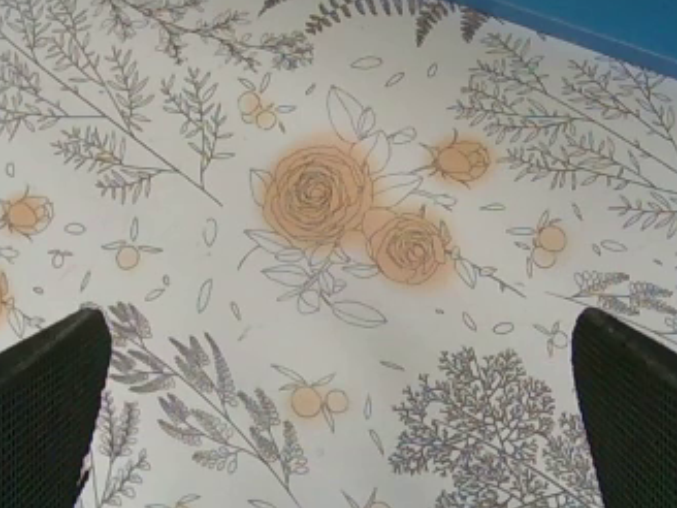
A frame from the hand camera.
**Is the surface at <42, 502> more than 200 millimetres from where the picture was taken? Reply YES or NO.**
NO

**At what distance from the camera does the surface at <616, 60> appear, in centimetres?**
approximately 30.9 centimetres

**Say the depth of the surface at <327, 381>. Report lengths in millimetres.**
approximately 294 millimetres

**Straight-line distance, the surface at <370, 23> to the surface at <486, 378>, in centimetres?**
approximately 14.8 centimetres

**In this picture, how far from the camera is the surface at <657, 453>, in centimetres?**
approximately 10.8 centimetres

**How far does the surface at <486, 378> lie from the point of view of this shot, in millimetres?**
approximately 288 millimetres

